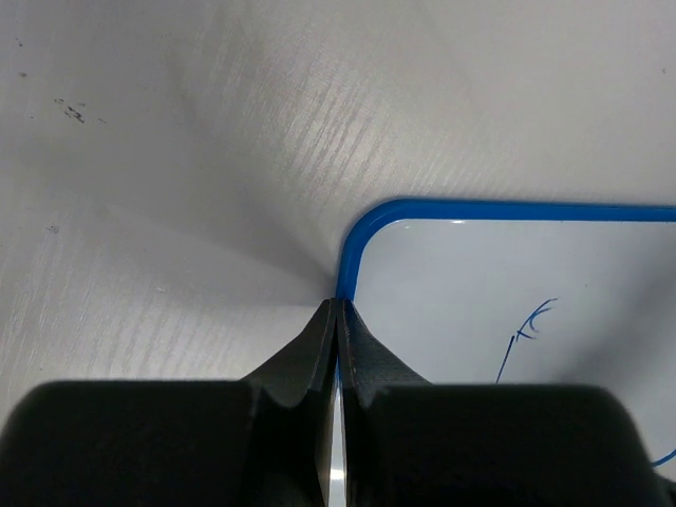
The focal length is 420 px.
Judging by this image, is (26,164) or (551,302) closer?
(26,164)

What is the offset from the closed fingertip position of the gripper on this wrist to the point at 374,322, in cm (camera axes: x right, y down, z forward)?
(1.5, 0.7, 1.4)

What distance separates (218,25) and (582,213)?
14.9 centimetres

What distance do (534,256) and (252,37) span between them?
0.134 meters

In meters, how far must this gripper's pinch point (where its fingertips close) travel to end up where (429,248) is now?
0.041

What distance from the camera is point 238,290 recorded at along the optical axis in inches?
5.52

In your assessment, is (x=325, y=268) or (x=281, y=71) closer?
(x=281, y=71)

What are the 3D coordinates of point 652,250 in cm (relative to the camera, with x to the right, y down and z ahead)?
(14.5, -0.4, 19.1)

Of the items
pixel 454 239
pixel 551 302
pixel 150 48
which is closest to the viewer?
pixel 150 48

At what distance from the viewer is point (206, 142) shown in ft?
0.377

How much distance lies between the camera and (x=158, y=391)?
0.032 metres

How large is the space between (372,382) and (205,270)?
0.078 meters

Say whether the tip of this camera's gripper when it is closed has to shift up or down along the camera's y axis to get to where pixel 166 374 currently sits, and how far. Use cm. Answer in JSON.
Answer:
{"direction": "down", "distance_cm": 2.4}

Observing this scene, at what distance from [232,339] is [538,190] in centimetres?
12.6

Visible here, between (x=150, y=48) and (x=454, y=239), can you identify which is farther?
(x=454, y=239)

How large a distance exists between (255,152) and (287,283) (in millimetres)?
47

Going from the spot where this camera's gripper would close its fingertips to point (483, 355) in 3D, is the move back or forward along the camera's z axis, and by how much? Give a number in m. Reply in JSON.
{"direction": "forward", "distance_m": 0.042}

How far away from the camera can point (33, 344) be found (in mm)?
129

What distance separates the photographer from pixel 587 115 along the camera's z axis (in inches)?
5.76

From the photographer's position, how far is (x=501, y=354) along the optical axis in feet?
0.640

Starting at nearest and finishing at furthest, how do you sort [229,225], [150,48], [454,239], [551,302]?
[150,48] → [229,225] → [454,239] → [551,302]

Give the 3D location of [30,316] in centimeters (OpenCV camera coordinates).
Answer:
(-9.5, 1.7, 12.5)

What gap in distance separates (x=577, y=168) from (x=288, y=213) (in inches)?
4.36

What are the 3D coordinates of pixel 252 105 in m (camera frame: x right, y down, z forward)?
(-0.024, -0.043, 0.114)

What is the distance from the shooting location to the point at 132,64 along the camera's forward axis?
102 mm

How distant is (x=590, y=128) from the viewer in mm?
149

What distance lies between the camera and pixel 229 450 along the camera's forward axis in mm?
30
